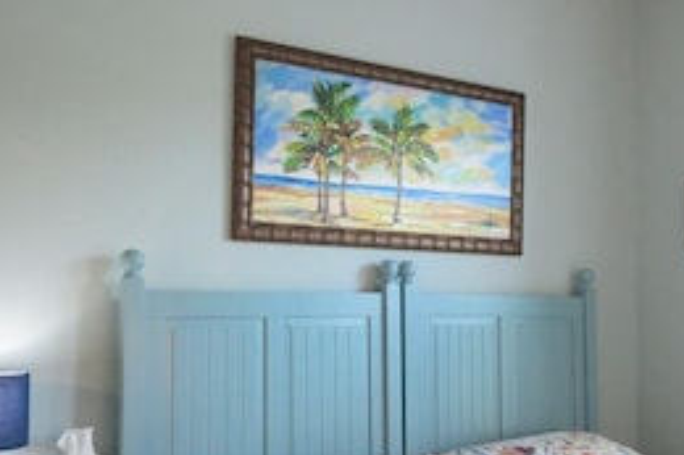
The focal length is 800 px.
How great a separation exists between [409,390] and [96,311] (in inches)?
46.8

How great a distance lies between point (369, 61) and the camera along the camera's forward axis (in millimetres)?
3248

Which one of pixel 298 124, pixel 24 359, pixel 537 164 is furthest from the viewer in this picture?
pixel 537 164

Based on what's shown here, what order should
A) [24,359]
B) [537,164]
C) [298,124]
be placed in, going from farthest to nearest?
[537,164], [298,124], [24,359]

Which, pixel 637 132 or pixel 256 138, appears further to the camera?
pixel 637 132

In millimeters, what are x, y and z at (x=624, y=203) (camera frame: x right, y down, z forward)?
(1410, -118, 3861)

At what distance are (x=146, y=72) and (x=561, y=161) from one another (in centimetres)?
189

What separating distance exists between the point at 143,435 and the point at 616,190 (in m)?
2.48

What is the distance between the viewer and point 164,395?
2.69m

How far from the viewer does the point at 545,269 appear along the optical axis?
11.9ft

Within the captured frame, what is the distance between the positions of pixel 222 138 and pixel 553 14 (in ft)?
5.75

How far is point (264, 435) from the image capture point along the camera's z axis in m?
2.84

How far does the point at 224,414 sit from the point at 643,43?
271 cm

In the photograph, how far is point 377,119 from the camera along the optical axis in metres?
3.22

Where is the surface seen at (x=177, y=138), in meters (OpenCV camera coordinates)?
(-0.55, -0.30, 2.89)

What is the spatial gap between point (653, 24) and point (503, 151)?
1.11 meters

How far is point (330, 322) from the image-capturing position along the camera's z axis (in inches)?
119

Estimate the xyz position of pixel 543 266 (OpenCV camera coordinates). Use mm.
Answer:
(935, 183, 3611)

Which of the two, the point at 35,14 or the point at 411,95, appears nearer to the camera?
the point at 35,14

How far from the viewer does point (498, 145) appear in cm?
350

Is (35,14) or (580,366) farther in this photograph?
(580,366)

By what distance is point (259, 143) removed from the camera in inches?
118

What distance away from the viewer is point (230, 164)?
2967 millimetres
